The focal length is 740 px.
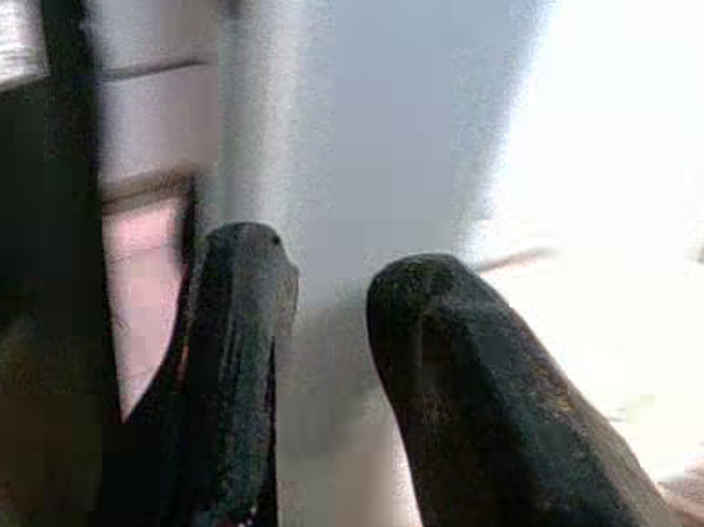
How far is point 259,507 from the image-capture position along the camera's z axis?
6.0 cm

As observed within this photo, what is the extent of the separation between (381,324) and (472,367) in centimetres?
2.5

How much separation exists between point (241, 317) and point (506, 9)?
0.740 feet

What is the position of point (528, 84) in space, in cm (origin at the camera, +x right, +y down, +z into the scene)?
(6.4, -6.6, 27.6)

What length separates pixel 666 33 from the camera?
9.74 inches

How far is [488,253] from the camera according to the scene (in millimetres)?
308

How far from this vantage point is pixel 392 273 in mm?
99

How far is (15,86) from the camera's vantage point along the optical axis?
0.959 ft

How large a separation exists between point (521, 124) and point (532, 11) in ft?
0.14

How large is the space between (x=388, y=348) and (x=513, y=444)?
0.03m

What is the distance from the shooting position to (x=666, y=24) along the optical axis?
246 millimetres

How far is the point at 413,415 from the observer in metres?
0.08

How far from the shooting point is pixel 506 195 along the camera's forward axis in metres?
0.30

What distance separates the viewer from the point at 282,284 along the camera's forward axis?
9.1 centimetres

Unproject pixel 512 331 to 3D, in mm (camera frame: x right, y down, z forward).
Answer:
(16, 7, 77)

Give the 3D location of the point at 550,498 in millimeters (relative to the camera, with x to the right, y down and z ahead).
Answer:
(16, 19, 61)
